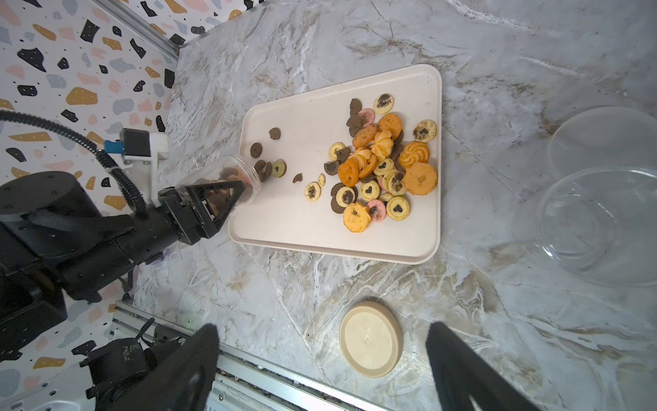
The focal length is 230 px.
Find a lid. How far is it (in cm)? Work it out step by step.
Pixel: (371, 337)
Edge pixels: (353, 368), (389, 310)
Apparent size = sqrt((389 - 353)^2 + (368 - 310)^2) = 68 px
Physical size ≈ 8.7 cm
Depth = focal length * physical size / apparent size = 230 * 8.7 / 68 = 29.4 cm
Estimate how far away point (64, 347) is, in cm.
54.8
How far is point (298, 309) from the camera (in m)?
0.37
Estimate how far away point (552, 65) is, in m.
0.27
